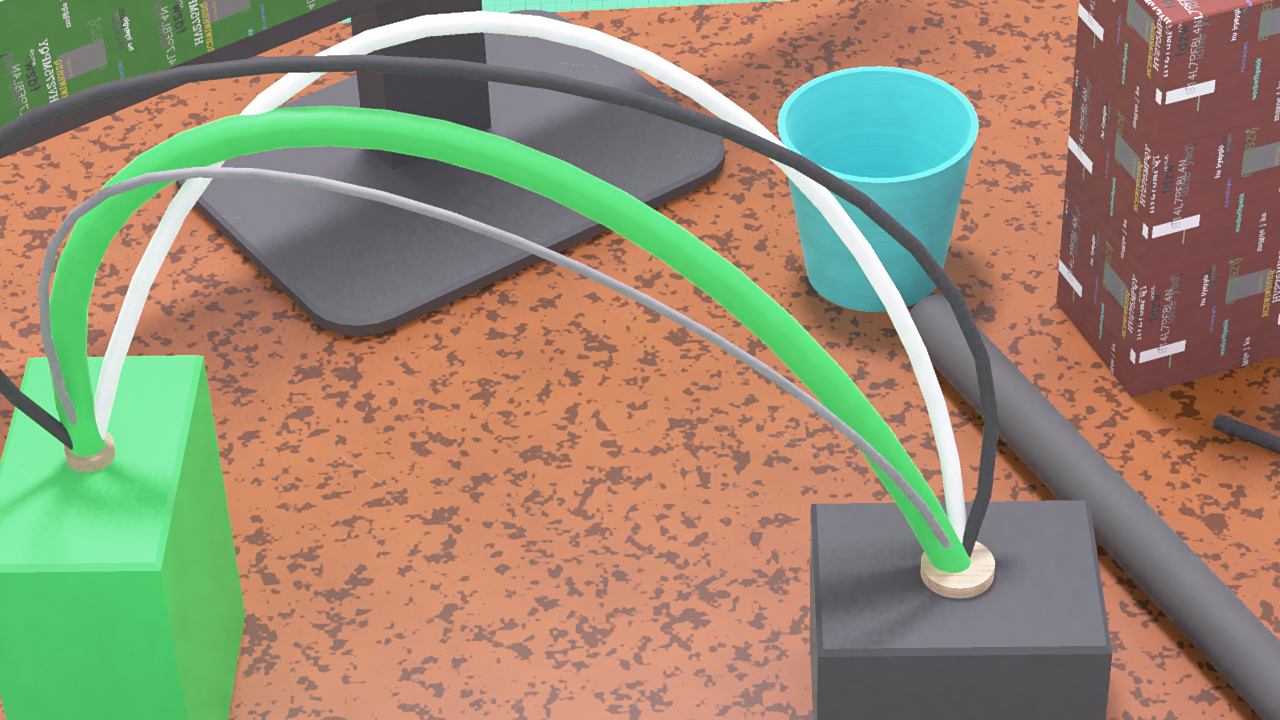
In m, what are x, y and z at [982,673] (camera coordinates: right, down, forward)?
(0.120, 0.110, 1.038)

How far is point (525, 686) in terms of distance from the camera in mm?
1127

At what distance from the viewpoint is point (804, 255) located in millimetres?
1303

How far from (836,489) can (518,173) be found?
0.926ft

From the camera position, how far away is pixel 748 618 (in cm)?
115.2

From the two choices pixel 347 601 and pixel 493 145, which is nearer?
pixel 493 145

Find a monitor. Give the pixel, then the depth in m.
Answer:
(346, 237), 1.331 m

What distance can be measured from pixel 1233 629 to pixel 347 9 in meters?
0.47

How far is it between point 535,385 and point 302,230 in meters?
0.15

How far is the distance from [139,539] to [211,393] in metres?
0.27

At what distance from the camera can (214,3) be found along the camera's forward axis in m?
1.25

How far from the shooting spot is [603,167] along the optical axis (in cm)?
136.6

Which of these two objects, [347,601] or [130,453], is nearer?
[130,453]

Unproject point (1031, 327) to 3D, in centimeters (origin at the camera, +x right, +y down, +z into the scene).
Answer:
(17.0, -1.4, 128.3)

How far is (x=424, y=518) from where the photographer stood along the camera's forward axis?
1201 mm

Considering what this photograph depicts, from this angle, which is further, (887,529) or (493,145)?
(887,529)

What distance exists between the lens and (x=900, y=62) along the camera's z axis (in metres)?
1.44

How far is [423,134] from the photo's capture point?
971mm
